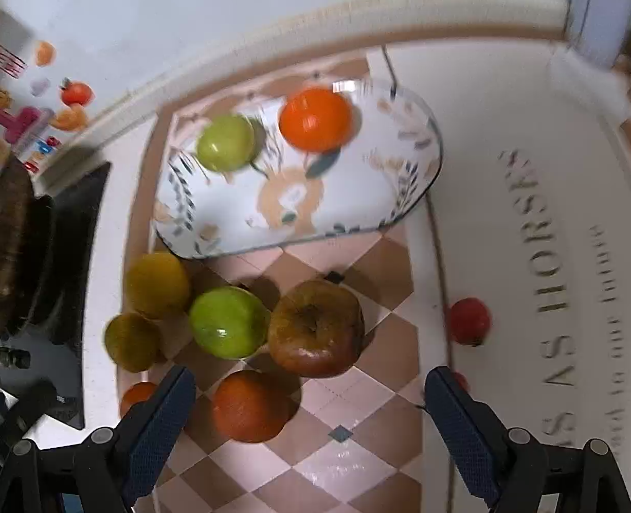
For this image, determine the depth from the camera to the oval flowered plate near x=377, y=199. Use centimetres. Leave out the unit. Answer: 24.5
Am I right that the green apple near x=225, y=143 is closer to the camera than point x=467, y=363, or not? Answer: No.
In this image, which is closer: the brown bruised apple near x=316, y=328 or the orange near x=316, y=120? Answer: brown bruised apple
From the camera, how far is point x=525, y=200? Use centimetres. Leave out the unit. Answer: 21.6
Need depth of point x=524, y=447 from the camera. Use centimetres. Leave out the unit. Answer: 5.7
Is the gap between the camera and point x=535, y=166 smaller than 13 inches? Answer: Yes.
